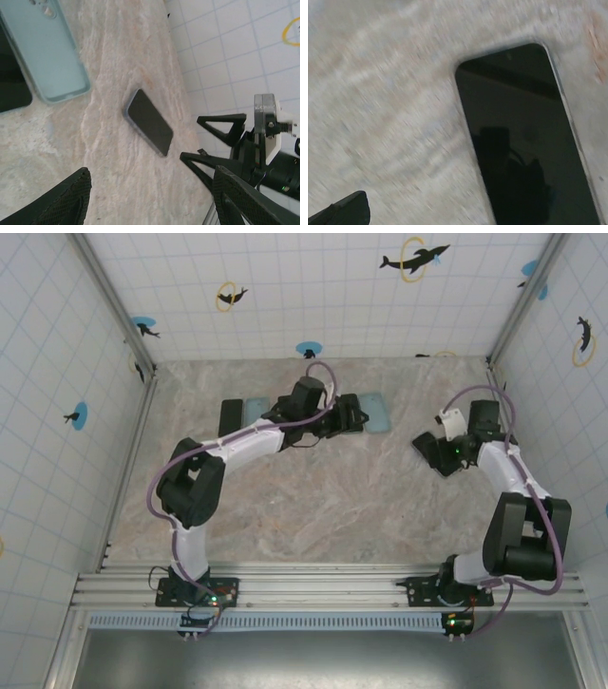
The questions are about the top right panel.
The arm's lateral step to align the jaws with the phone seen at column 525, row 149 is 1.0 inches right.
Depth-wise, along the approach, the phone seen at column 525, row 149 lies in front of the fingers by 3.0 inches.
